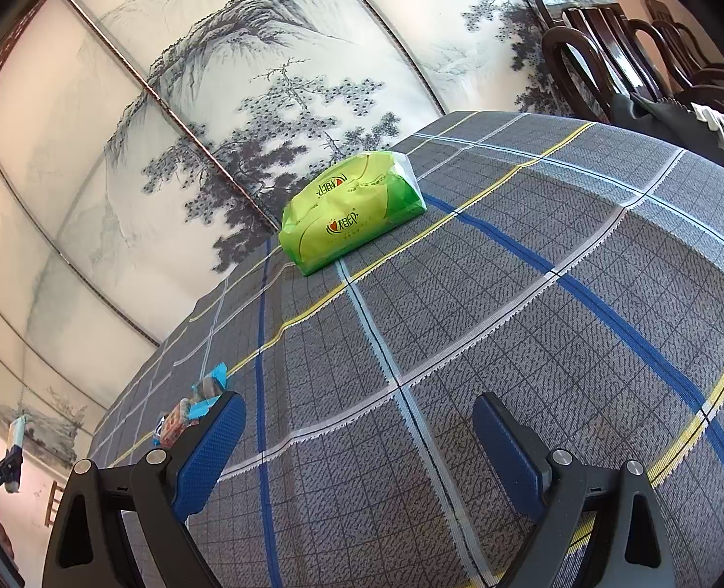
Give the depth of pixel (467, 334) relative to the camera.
14.7cm

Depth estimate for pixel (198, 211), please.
56.6cm

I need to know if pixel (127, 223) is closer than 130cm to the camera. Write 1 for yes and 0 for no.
1

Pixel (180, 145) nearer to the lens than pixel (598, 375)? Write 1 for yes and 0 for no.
0

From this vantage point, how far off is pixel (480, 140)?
30.2cm

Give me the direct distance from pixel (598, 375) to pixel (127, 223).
80.4cm

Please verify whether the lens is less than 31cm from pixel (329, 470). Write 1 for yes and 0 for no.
1

